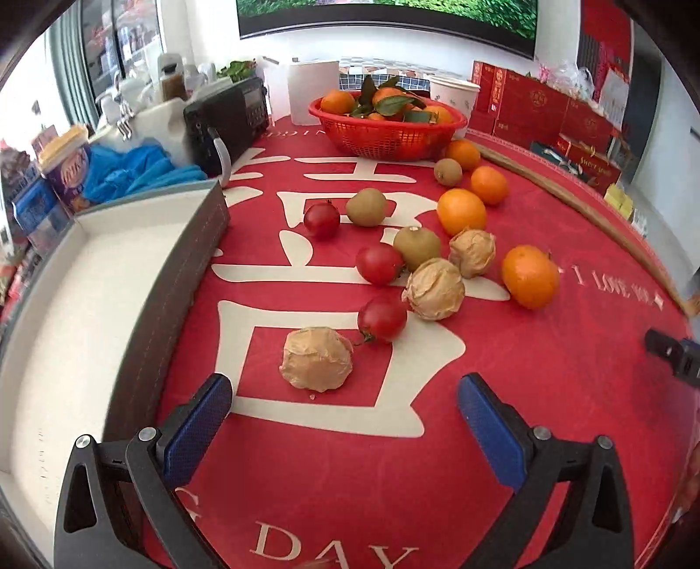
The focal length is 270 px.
Query: To slide the tomatoes away from the oranges, which way should I push it, left or right, from the camera's view?
Result: Left.
Query: If the photo were rotated 180 degrees, which side would the red cloth at x=503, y=350 end up on, right or left?
Result: Left.
Query: Always grabbing the rightmost remaining item in view, which of the oranges or the tomatoes gets picked second?
Result: The tomatoes.
